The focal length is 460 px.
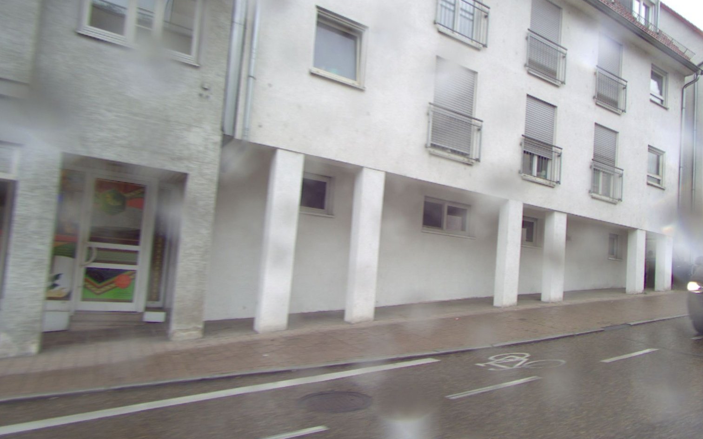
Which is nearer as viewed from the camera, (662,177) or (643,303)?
(643,303)

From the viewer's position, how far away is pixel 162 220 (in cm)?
980

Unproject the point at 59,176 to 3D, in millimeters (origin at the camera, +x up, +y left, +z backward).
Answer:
(745, 5248, -8576)

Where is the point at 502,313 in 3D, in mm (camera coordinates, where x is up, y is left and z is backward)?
(-1956, -3270, -9700)

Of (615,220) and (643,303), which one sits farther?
(615,220)

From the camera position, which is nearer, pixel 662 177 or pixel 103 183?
pixel 103 183

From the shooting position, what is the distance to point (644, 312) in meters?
10.2

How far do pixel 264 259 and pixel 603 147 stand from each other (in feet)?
37.4

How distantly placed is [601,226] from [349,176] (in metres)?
10.7

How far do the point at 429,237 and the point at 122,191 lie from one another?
7296mm

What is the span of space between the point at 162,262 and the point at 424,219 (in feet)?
21.6

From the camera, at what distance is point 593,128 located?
44.9 ft

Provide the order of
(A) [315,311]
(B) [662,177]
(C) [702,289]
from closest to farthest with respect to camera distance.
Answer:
(C) [702,289], (A) [315,311], (B) [662,177]

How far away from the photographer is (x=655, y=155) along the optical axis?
15.7m

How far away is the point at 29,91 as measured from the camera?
676 cm

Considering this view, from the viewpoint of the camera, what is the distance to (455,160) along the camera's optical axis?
10.7 meters

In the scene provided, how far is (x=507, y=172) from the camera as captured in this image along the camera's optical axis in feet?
38.0

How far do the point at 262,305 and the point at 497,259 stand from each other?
629 cm

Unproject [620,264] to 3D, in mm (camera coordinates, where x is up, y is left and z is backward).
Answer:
(-1631, -10309, -16938)

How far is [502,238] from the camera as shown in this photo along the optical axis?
11516 mm

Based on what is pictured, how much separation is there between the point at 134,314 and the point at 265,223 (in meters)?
3.18

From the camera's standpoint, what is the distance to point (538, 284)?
41.1 feet

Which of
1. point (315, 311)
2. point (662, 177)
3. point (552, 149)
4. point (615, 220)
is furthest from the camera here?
point (662, 177)
